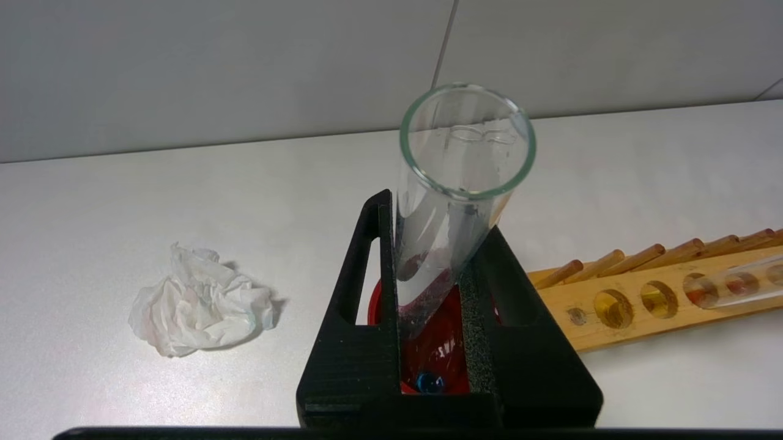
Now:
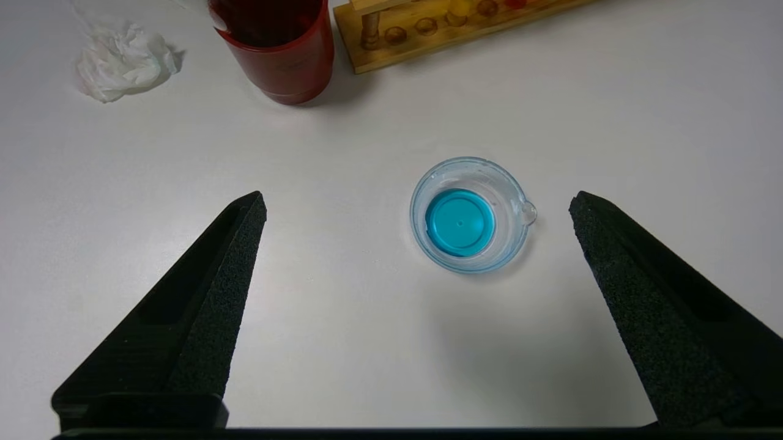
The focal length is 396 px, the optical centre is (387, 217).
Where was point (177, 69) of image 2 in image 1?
[273, 326]
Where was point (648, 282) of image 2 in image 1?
on the gripper
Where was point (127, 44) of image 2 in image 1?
[224, 294]
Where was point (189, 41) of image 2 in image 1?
[294, 288]
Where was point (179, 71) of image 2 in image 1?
[274, 327]
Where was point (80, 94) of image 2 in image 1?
[142, 338]
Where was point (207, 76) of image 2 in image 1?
[308, 340]
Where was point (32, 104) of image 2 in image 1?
[78, 342]
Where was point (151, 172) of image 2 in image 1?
out of view
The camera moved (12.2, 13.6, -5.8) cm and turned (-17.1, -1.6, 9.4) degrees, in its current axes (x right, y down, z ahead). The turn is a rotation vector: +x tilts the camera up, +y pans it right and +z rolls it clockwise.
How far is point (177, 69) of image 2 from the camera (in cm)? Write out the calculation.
Match in image 1: (273, 326)
Lens distortion: small
Without the rotation = (273, 326) rotated by (17.1, 1.6, -9.4) degrees = (298, 221)
Shift in y = 221 - 69 = 152 px
Pixels from centre = 221 - 217 = 4 px
Depth = (focal length × move down - pixels from centre × move ahead) / shift = (396 × 13.6 - 4 × (-5.8)) / 152 = (5385.6 - (-23.2)) / 152 = 5408.8 / 152 = 35.6 cm
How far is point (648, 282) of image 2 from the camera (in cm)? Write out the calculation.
Match in image 1: it moves with the camera, so can't triangulate
Depth ≈ 8.5 cm
